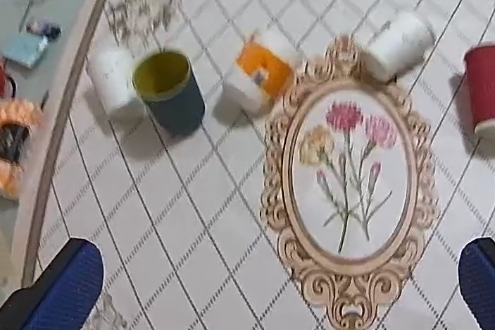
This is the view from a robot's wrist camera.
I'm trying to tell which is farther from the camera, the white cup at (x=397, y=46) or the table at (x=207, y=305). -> The white cup is the farther one.
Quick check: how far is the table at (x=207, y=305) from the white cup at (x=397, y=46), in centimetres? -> Estimated: 39.0cm.
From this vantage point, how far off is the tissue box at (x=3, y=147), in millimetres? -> Close to 507mm.
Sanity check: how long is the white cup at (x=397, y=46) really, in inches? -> About 4.2in, I think.
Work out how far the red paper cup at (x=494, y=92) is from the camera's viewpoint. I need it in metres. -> Maybe 0.484m.
